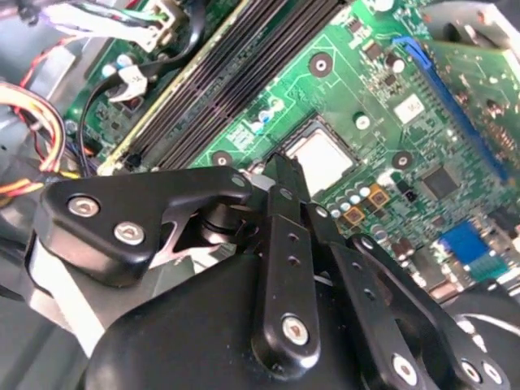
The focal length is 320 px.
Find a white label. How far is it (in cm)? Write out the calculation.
Position in the image: (407, 111)
Edge pixels: (399, 117), (420, 101)
Span in pixels = √((420 - 399)² + (117 - 101)²) = 26 px
Actual span ≈ 1.3 cm
Depth = focal length × actual span / span in pixels = 320 × 1.3 / 26 = 16.0 cm
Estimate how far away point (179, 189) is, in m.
0.094
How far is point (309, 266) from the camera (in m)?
0.084
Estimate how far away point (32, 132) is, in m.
0.179
